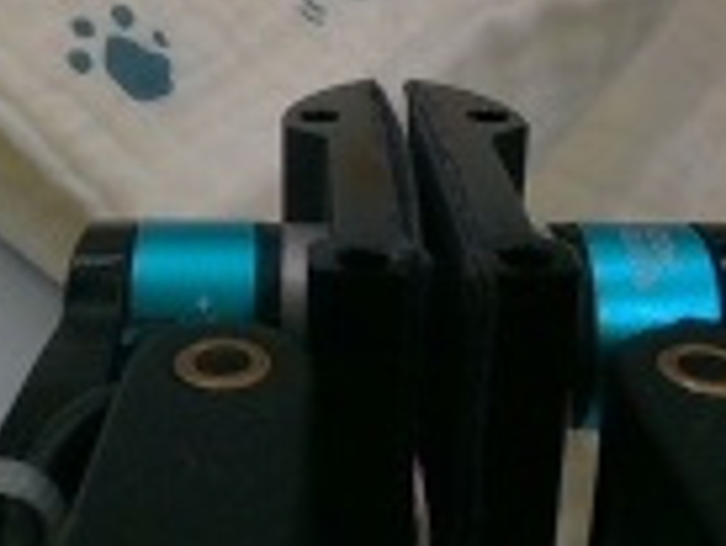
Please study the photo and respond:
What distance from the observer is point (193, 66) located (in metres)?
0.154

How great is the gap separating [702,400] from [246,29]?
0.106m

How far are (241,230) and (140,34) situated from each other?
0.075m

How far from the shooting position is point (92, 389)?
0.079m

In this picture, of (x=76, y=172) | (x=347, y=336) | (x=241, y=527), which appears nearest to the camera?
(x=241, y=527)

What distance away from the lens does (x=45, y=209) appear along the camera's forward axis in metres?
0.133

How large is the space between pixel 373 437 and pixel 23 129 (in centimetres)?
6.8

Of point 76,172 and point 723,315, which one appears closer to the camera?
point 723,315

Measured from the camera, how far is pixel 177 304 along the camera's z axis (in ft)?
0.276

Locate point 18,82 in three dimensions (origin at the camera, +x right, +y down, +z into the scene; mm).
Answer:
(-42, -23, 134)

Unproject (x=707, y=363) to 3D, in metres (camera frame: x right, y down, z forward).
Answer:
(0.022, 0.005, 0.076)

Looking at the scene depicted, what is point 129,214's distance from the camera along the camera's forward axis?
125 mm

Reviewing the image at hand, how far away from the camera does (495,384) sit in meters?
0.080

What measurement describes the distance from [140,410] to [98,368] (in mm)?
14

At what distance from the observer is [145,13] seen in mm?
156

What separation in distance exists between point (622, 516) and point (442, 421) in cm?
1.7

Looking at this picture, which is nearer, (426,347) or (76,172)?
(426,347)

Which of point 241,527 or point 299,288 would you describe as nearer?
point 241,527

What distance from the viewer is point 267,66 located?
0.160 meters

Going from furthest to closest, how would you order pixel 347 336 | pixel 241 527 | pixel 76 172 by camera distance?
1. pixel 76 172
2. pixel 347 336
3. pixel 241 527

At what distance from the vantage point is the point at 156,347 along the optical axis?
0.242 feet

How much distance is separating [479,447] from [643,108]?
4.33 inches

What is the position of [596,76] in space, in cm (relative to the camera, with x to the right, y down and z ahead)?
(3.5, -3.0, 17.7)
